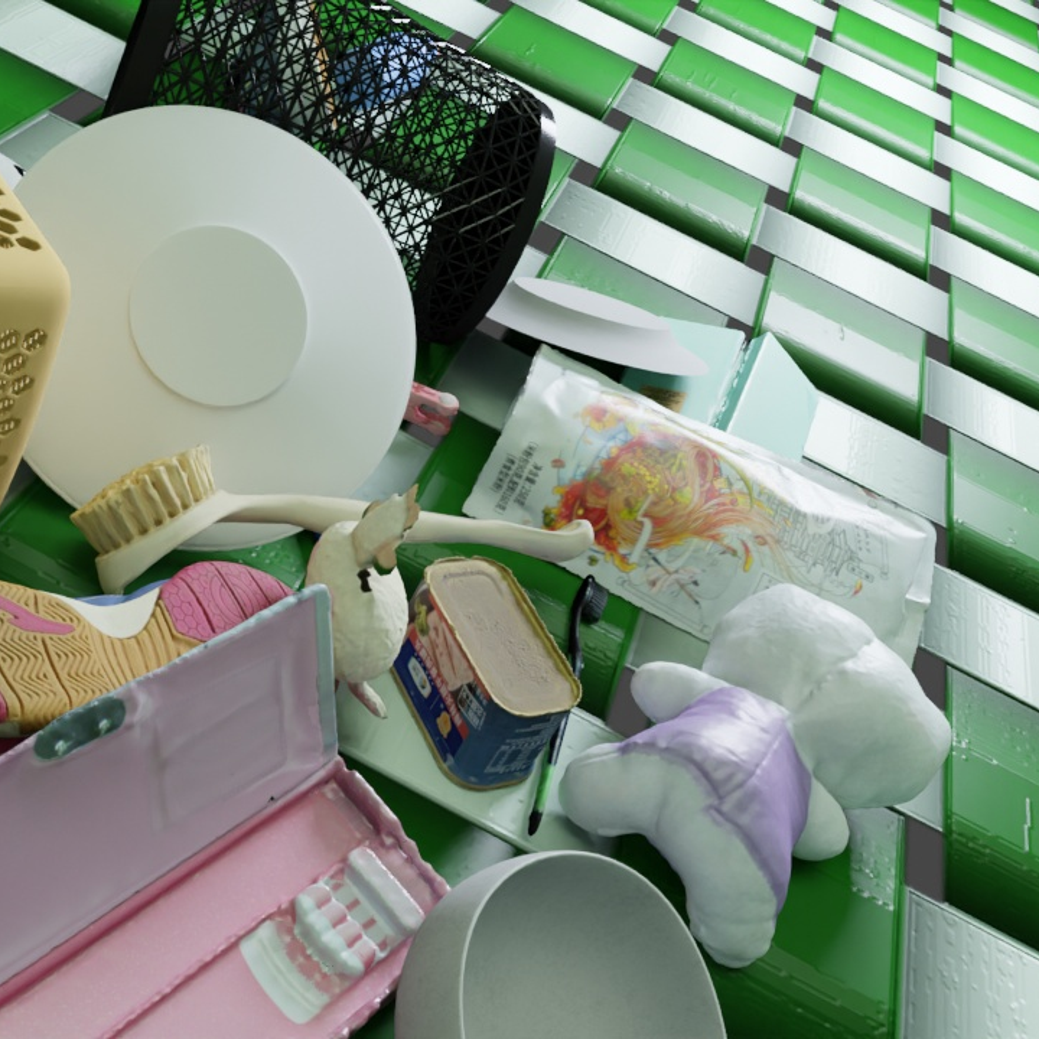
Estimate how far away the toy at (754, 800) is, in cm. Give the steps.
Opposite edges: (822, 597), (588, 833)
Real span across the view: about 16.2 cm
Span in pixels = sqrt((822 - 588)^2 + (833 - 597)^2) = 332 px
Focal length: about 1320 px
Depth = focal length * real span / span in pixels = 1320 * 16.2 / 332 = 64.4 cm
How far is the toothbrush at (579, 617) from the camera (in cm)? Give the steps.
Opposite edges: (600, 585), (527, 833)
Real span across the view: about 13.1 cm
Span in pixels = sqrt((600 - 527)^2 + (833 - 585)^2) = 259 px
Depth = focal length * real span / span in pixels = 1320 * 13.1 / 259 = 66.8 cm
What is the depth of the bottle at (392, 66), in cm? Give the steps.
Opposite edges: (336, 89), (437, 46)
Real span across the view: about 9.2 cm
Span in pixels = sqrt((437 - 336)^2 + (89 - 46)^2) = 110 px
Depth = focal length * real span / span in pixels = 1320 * 9.2 / 110 = 110.4 cm
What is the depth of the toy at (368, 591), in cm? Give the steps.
Opposite edges: (397, 494), (376, 716)
Real span across the view: about 9.9 cm
Span in pixels = sqrt((397 - 376)^2 + (716 - 494)^2) = 223 px
Depth = focal length * real span / span in pixels = 1320 * 9.9 / 223 = 58.6 cm
